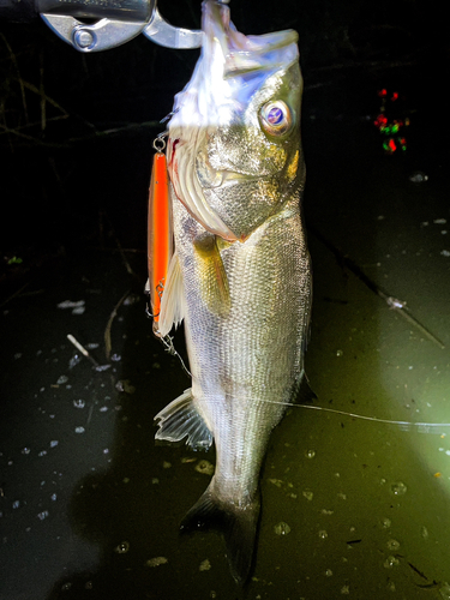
Could you tell me the width of the orange fishing lure @ (160, 234)?
18 millimetres
Tell which is farther away: the orange fishing lure @ (160, 234) or the twig in water @ (376, 288).
A) the twig in water
B) the orange fishing lure
A)
What would a ruler say the orange fishing lure @ (160, 234) is, lengthwise?
A) 71 millimetres
B) 136 millimetres
B)
Along its longest axis, how long is the twig in water @ (376, 288)?
A) 107 millimetres
B) 56 millimetres
C) 203 millimetres
C)
Let me check the distance from the orange fishing lure @ (160, 234) to the twig in water @ (376, 288).
A) 404 millimetres
B) 273 millimetres
C) 184 millimetres
B)
